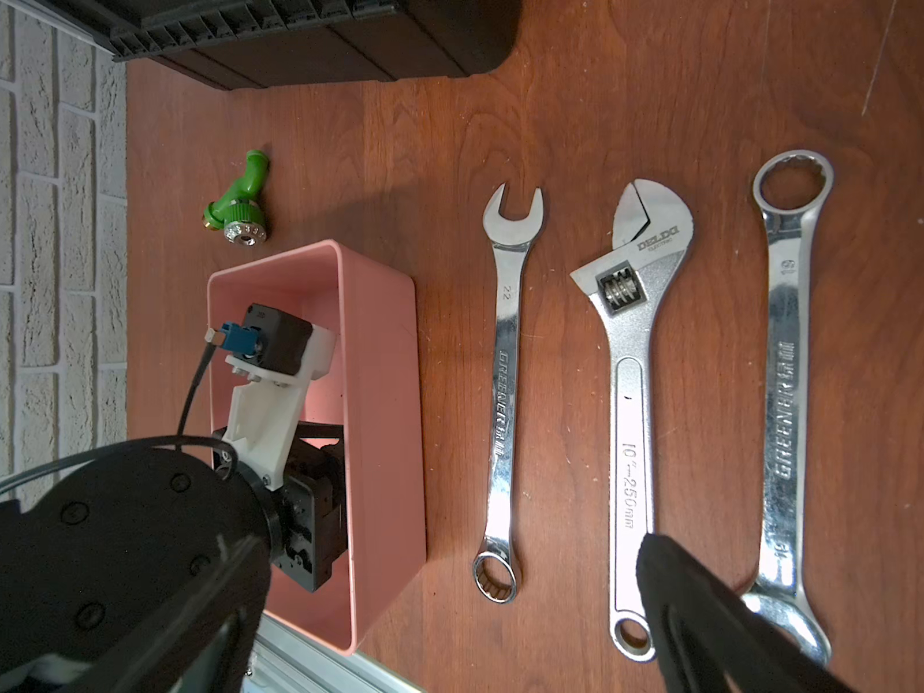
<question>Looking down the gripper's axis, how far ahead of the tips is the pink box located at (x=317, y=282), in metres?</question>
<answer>That'd be 0.246 metres.</answer>
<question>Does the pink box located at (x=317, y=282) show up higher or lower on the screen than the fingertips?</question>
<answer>The pink box located at (x=317, y=282) is higher in the photo.</answer>
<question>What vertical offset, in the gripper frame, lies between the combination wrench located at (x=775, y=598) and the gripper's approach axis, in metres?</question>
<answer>A correction of 0.094 metres down.</answer>
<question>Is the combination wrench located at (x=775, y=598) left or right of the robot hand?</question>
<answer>Right, judging by the image.</answer>
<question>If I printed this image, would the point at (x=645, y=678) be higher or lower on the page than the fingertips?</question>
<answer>The point at (x=645, y=678) is lower in the image.</answer>
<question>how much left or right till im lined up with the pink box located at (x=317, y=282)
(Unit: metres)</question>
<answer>Around 0.121 metres to the left.</answer>
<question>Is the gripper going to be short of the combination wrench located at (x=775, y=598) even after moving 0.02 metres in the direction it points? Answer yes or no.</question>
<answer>Yes.</answer>
